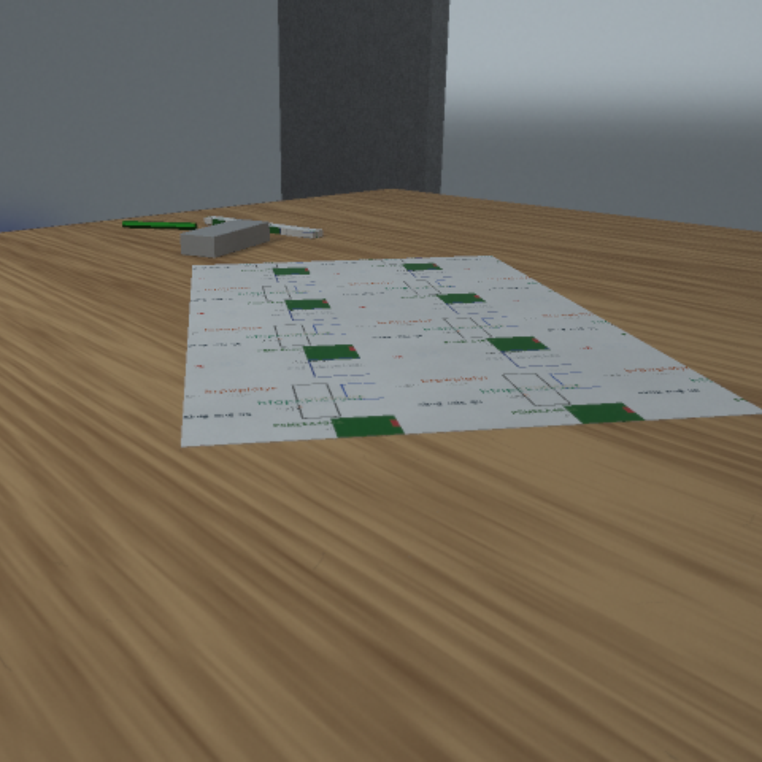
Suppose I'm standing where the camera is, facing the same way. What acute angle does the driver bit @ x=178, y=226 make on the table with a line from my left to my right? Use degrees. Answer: 9
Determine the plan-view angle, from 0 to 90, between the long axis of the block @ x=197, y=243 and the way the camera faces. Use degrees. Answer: 23
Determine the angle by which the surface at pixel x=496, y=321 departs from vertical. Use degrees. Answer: 90
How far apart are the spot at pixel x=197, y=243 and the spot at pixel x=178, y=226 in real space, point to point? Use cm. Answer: 12
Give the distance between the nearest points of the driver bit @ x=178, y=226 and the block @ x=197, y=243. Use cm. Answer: 6
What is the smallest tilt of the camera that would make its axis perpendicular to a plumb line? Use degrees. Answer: 20
